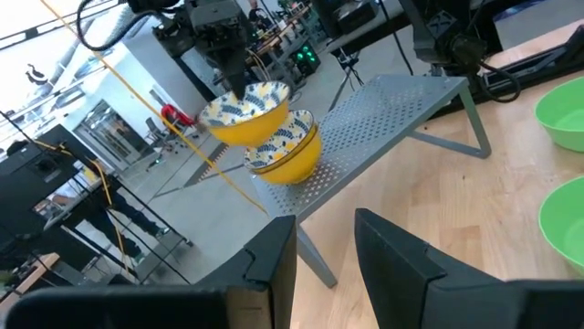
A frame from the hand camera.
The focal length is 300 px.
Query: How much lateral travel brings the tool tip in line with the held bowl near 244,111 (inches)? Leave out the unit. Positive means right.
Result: -3.4
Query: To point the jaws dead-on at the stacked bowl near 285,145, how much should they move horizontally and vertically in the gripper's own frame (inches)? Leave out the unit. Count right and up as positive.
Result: [-0.9, -1.9]
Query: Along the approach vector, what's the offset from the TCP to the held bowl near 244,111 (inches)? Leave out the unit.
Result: 13.4
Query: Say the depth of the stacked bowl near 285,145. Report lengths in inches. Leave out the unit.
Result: 14.8
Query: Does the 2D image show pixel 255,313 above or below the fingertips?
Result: below
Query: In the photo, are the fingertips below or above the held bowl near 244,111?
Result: below
